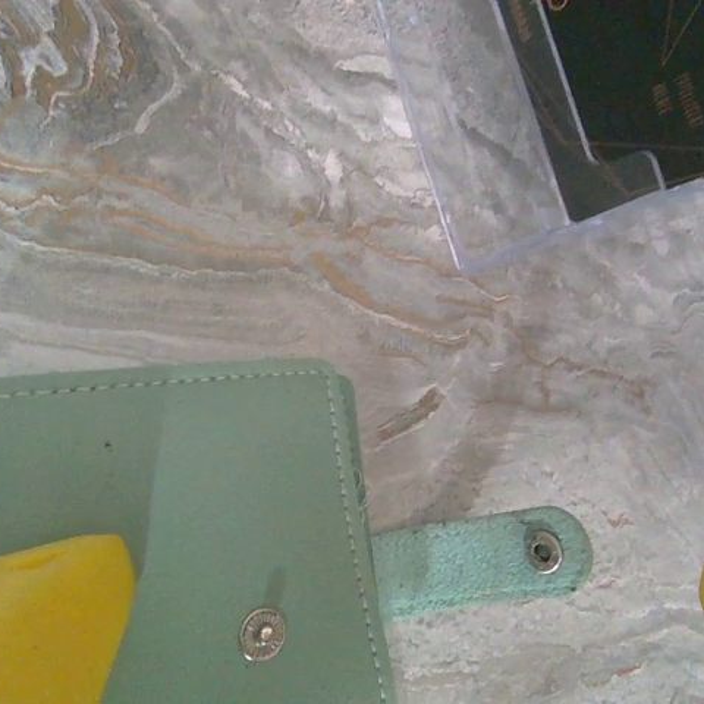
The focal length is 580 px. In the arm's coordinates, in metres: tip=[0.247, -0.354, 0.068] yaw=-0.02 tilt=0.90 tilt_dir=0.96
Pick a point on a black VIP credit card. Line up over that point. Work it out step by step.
Black VIP credit card: at (656, 72)
Going straight down, the gripper lands at: (340, 558)
Gap right in the image ≈ 0.073 m
Gap up in the image ≈ 0.123 m
Image right, in the arm's axes = (cos(yaw), sin(yaw)) = (cos(-0.02), sin(-0.02)) = (1.000, -0.020)
Image up, in the arm's axes = (-sin(yaw), cos(yaw)) = (0.020, 1.000)
Move = gap right · image right + gap up · image up = 0.073 · (1.000, -0.020) + 0.123 · (0.020, 1.000) = (0.075, 0.122) m
Target = tip + move = (0.247, -0.354) + (0.075, 0.122) = (0.322, -0.232) m
Length of the move = √(0.075² + 0.122²) = 0.143 m
Lined up already (within 0.02 m)? 0.143 ≥ 0.02, so no
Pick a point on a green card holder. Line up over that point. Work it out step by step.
Green card holder: at (222, 468)
Going straight down, the gripper lands at: (340, 558)
Gap right in the image ≈ -0.024 m
Gap up in the image ≈ 0.017 m
Image right, in the arm's axes = (cos(yaw), sin(yaw)) = (cos(-0.02), sin(-0.02)) = (1.000, -0.020)
Image up, in the arm's axes = (-sin(yaw), cos(yaw)) = (0.020, 1.000)
Move = gap right · image right + gap up · image up = -0.024 · (1.000, -0.020) + 0.017 · (0.020, 1.000) = (-0.024, 0.017) m
Target = tip + move = (0.247, -0.354) + (-0.024, 0.017) = (0.223, -0.337) m
Length of the move = √((-0.024)² + 0.017²) = 0.029 m
Lined up already (within 0.02 m)? 0.029 ≥ 0.02, so no
